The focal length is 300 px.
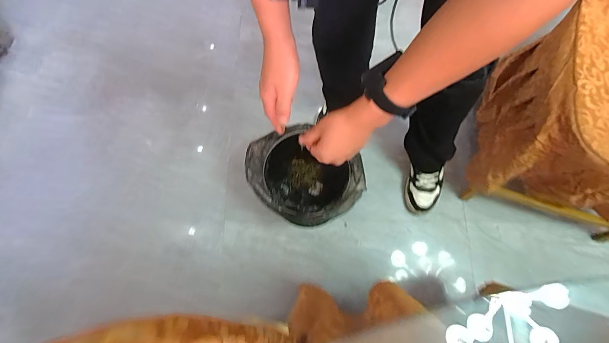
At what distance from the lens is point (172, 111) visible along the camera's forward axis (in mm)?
1161

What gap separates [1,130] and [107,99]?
1.258ft

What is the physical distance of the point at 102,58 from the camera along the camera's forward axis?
1255 mm

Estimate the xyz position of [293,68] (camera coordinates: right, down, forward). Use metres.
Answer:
(-0.016, -0.151, 0.443)

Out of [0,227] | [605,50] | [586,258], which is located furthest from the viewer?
[0,227]

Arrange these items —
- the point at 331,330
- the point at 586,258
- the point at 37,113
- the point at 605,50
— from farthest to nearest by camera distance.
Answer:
the point at 37,113 → the point at 586,258 → the point at 605,50 → the point at 331,330

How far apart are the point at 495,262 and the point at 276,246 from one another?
0.675 metres

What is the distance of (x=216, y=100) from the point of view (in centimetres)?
116.8

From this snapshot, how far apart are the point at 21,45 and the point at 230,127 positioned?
0.950 m

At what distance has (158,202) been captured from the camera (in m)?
1.044

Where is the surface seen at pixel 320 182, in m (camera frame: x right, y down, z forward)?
(0.052, 0.035, 0.997)

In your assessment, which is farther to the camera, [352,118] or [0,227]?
[0,227]

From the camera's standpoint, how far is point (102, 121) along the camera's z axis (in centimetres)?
113.9

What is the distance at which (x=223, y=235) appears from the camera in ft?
3.302

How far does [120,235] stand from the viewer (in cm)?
100.5

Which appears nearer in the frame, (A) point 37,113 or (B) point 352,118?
(B) point 352,118

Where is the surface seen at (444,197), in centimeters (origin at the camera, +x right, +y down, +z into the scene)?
(47.3, 8.9, 102.1)

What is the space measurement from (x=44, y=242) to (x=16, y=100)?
1.925 feet

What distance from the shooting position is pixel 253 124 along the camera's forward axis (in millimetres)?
1112

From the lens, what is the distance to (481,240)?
3.198 ft

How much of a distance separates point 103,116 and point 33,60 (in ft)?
1.360

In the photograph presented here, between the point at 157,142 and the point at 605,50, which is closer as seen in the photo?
the point at 605,50

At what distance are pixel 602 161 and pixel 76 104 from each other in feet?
5.216
